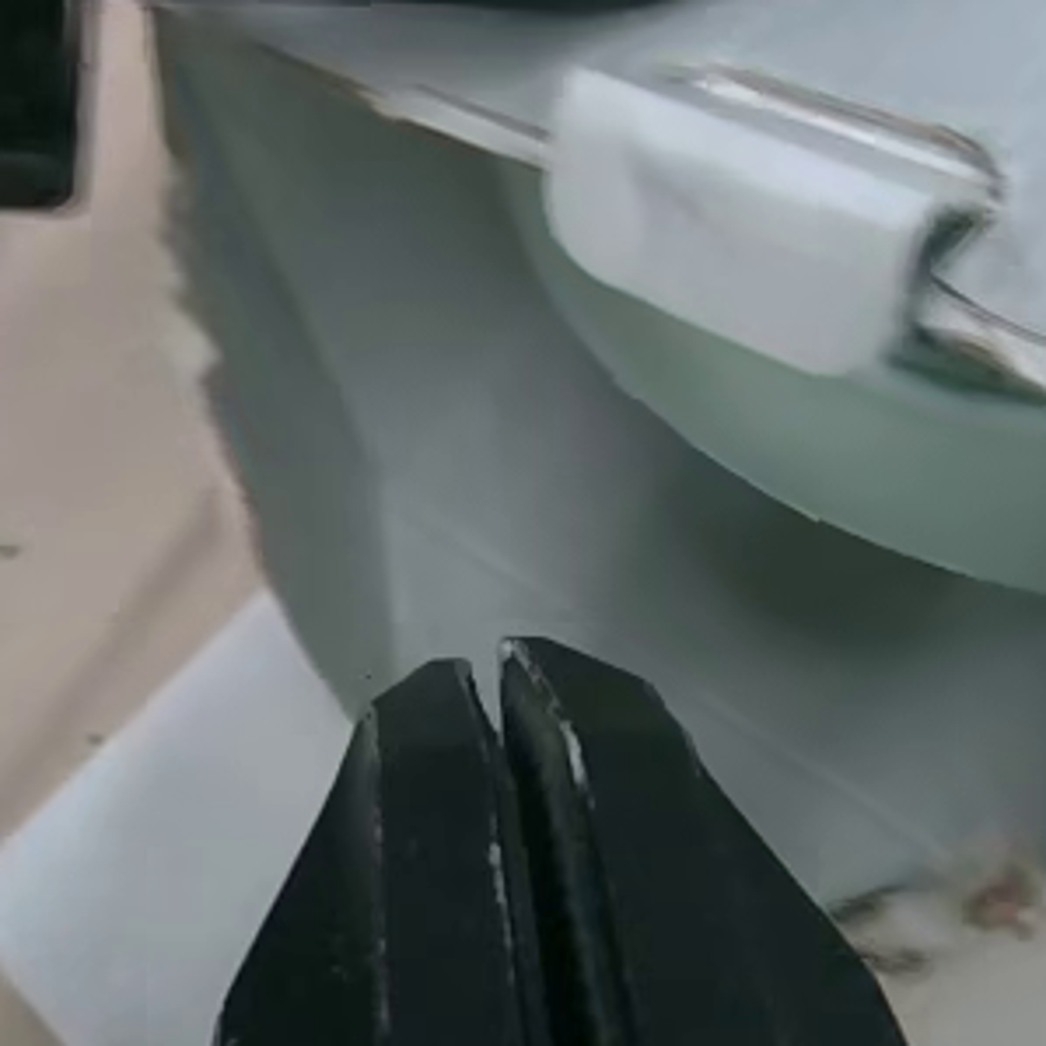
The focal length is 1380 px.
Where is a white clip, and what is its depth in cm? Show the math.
Location: (760, 222)
Edge pixels: (546, 147), (929, 270)
Apparent span = √((929 − 546)² + (270 − 147)²) = 402 px
Real span ≈ 2.9 cm
Distance from the camera = focal length × real span ÷ apparent span = 1380 × 2.9 ÷ 402 = 10.0 cm
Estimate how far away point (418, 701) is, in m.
0.088
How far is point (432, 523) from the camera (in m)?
0.195
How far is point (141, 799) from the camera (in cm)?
21.9
